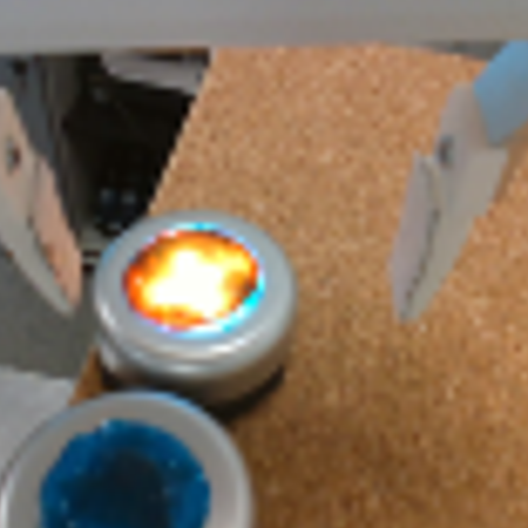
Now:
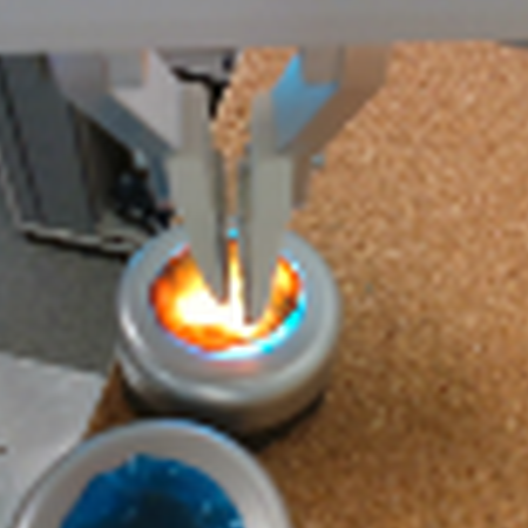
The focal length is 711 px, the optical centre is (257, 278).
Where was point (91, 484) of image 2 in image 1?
[70, 444]
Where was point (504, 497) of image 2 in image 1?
[445, 460]
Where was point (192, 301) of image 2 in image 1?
[162, 284]
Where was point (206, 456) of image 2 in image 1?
[173, 420]
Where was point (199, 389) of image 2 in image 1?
[167, 363]
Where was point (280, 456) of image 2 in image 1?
[246, 428]
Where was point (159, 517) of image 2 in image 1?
[130, 472]
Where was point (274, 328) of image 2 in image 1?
[234, 308]
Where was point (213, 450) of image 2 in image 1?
[179, 415]
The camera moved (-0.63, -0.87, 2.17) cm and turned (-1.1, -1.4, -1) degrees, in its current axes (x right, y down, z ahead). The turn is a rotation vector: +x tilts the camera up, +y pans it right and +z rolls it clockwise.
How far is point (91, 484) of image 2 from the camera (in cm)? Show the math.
Same point in image 1: (70, 444)
Lens distortion: small
With the camera's turn undone = (70, 444) rotated by (1.1, 1.4, 1) degrees = (86, 426)
Shift in y = 426 - 484 = -58 px
Pixels from centre = 426 - 278 = 148 px
Depth = (focal length * move down - pixels from centre * move ahead) / shift = (711 * (-0.87) - 148 * 2.17) / (-58) = (-618.57 - 321.16) / (-58) = -939.73 / (-58) = 16.2 cm
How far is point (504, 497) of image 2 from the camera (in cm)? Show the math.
Same point in image 1: (445, 460)
Lens distortion: small
With the camera's turn undone = (445, 460) rotated by (1.1, 1.4, 1) degrees = (460, 450)
Shift in y = 450 - 497 = -47 px
Pixels from centre = 450 - 278 = 172 px
Depth = (focal length * move down - pixels from centre * move ahead) / shift = (711 * (-0.87) - 172 * 2.17) / (-47) = (-618.57 - 373.24) / (-47) = -991.81 / (-47) = 21.1 cm
